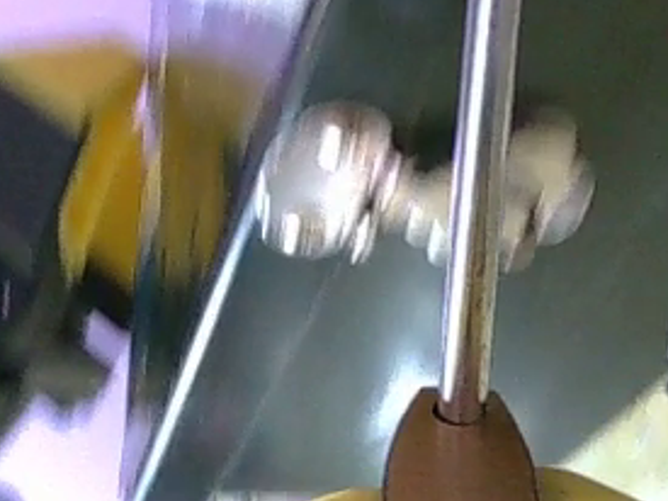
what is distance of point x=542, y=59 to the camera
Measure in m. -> Close to 0.096 m.
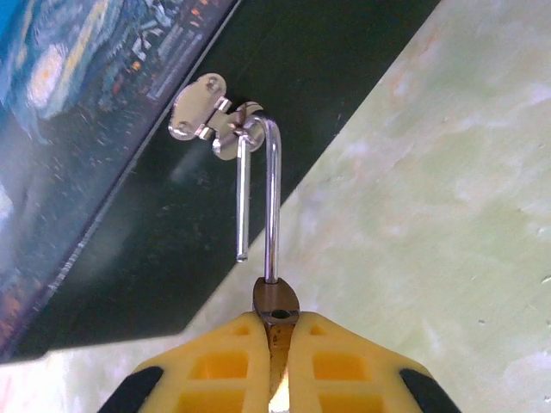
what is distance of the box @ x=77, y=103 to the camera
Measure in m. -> Close to 0.129 m.
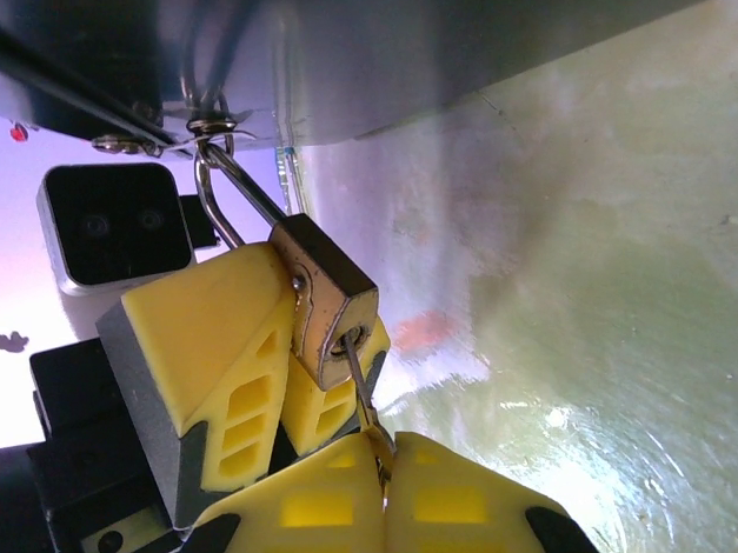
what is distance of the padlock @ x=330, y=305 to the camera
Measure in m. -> Close to 0.086 m.
